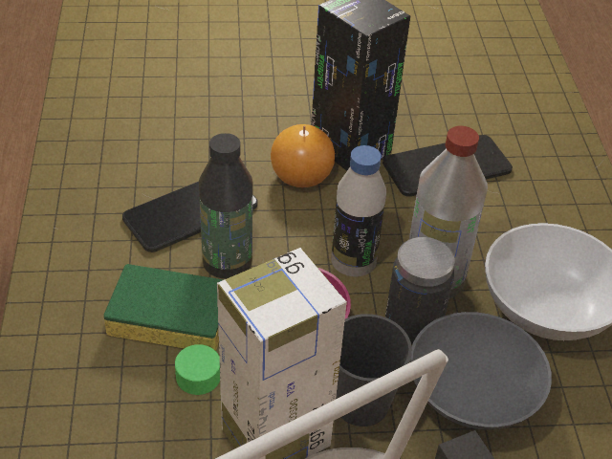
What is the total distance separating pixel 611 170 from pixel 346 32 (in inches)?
15.29

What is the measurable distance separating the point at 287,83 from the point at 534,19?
40.2 centimetres

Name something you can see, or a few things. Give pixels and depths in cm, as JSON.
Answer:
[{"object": "cup", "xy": [371, 359], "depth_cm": 92.2}, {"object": "bottle", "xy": [359, 214], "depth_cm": 97.6}]

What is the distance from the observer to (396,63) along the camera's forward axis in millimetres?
1084

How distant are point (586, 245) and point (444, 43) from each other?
17.46 inches

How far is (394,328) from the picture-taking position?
886 mm

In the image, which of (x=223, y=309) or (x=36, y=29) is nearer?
(x=223, y=309)

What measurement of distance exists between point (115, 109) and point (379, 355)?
518 millimetres

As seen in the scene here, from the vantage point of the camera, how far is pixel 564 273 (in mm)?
1047

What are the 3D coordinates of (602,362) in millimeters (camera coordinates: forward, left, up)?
(975, -300, -135)

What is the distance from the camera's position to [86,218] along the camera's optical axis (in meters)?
1.087

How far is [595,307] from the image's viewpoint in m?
1.013

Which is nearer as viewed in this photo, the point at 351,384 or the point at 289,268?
the point at 289,268

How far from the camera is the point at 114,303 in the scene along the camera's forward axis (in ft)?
3.153

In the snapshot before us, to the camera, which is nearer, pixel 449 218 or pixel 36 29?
pixel 449 218

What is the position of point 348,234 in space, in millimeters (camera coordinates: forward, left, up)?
(1000, -44, -5)

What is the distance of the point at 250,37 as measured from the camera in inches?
53.23

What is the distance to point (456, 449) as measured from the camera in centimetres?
85.1
